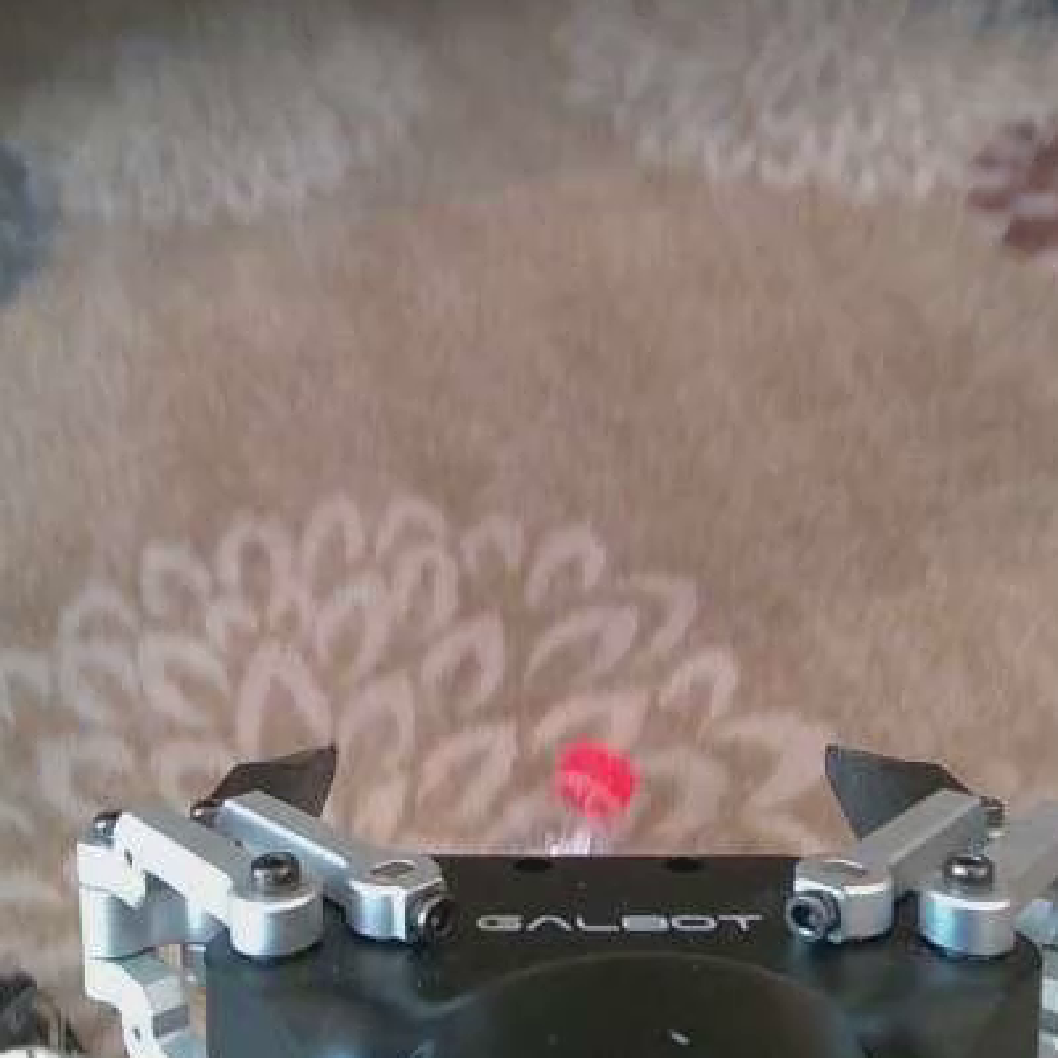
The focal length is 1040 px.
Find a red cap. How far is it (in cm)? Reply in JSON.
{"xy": [593, 773], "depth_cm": 43.2}
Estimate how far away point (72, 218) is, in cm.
74.5
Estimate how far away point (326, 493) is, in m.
0.571
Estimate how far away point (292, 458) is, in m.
0.588
